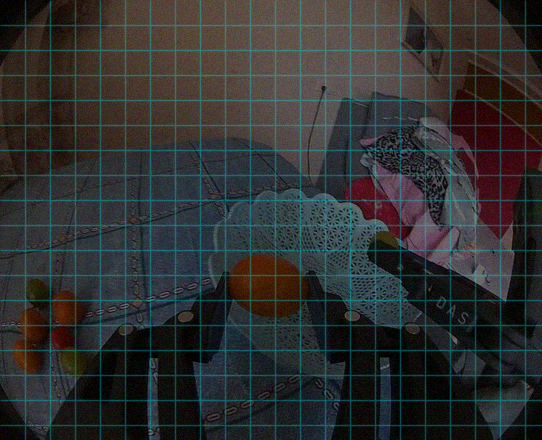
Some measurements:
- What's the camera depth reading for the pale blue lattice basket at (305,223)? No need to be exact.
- 26 centimeters
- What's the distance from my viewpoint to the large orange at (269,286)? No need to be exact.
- 10 centimeters
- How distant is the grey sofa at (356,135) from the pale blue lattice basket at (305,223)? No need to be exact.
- 140 centimeters
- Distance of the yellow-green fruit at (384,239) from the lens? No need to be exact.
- 15 centimeters
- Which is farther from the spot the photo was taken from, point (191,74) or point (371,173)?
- point (371,173)
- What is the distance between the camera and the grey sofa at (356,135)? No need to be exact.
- 135 centimeters
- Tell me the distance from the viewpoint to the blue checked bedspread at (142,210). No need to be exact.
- 27 centimeters
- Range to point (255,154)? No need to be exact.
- 44 centimeters
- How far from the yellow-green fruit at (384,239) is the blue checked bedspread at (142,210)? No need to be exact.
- 31 centimeters
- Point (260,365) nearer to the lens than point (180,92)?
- yes
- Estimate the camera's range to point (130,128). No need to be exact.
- 83 centimeters
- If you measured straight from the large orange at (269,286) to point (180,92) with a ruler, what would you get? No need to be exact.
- 111 centimeters
